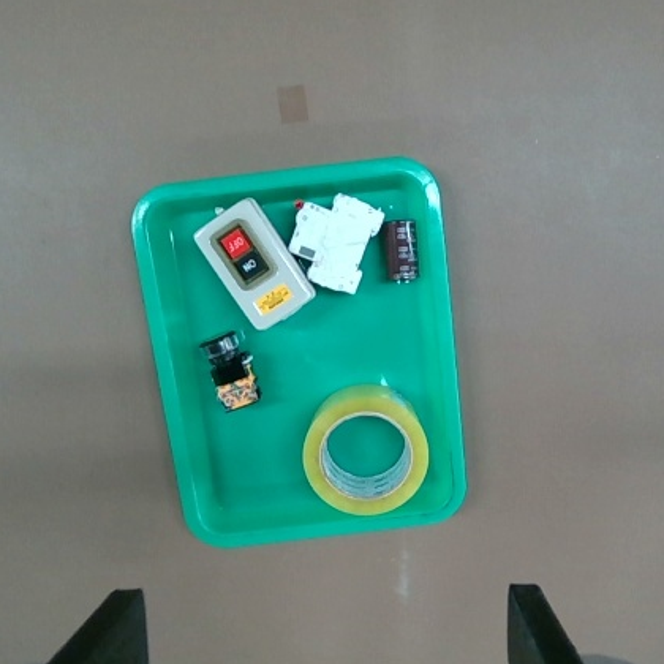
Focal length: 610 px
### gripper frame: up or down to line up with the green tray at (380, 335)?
up

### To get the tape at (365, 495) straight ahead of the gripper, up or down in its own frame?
down

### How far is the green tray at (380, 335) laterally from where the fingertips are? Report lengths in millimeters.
right 20 mm

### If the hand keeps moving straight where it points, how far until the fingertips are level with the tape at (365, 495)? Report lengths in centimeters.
roughly 38.2 cm

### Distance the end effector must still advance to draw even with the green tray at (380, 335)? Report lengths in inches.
roughly 16.1 in

